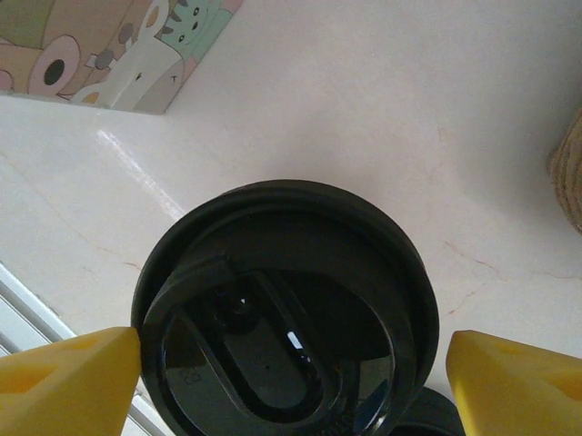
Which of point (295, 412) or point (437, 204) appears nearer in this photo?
point (295, 412)

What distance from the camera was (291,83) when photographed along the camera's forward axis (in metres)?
0.191

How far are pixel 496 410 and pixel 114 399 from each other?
0.084 meters

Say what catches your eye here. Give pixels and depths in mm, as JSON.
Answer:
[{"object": "takeout coffee", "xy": [286, 313], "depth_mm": 81}]

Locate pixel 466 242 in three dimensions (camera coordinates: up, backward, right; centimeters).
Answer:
(-1.4, -20.3, 10.2)

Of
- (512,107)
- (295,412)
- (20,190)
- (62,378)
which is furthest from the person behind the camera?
(20,190)

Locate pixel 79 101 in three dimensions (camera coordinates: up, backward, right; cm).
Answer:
(3.9, -11.8, -7.0)

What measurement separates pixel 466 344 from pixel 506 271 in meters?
0.147

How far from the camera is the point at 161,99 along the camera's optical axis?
0.589 feet

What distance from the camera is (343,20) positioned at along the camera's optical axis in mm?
182

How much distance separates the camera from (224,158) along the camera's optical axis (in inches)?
7.95

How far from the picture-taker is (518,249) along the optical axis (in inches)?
7.95

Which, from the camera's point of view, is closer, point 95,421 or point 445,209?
point 95,421

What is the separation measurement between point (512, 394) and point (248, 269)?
0.057 metres

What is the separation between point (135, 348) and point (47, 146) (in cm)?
17.2

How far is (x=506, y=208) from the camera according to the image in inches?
7.77

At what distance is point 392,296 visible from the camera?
0.084 metres

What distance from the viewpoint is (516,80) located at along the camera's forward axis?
18.3 cm
